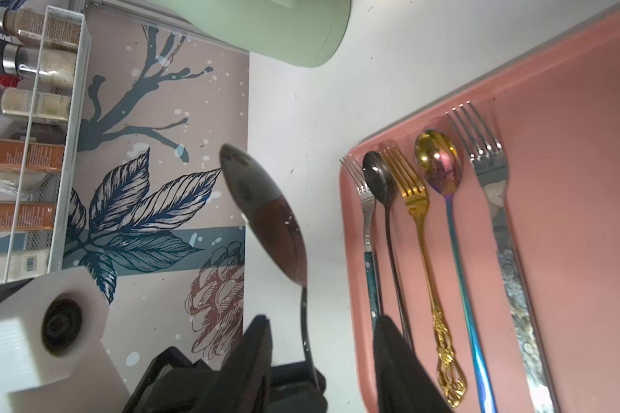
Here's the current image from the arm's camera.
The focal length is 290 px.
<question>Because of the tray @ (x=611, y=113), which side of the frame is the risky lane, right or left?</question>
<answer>right</answer>
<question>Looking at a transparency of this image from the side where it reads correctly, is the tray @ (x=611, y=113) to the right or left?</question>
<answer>right</answer>
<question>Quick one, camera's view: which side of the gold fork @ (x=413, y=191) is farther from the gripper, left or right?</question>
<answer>right</answer>
